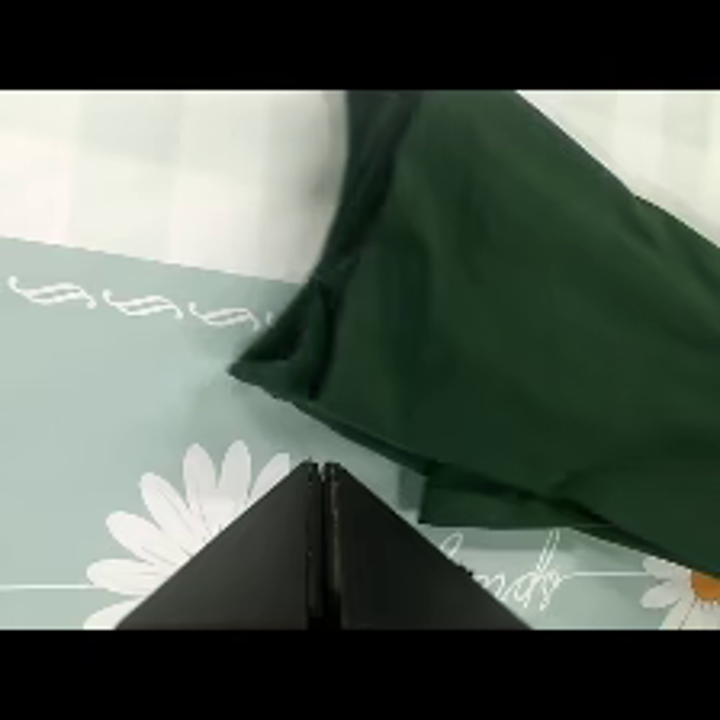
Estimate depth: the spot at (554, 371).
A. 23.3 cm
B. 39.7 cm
B
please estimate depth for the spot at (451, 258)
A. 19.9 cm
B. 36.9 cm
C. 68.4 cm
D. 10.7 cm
B
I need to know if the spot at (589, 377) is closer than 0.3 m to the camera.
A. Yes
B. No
B
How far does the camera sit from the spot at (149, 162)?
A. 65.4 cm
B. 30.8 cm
B
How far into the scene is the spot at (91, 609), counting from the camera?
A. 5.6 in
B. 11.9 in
B
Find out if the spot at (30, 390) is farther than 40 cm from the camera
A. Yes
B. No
B
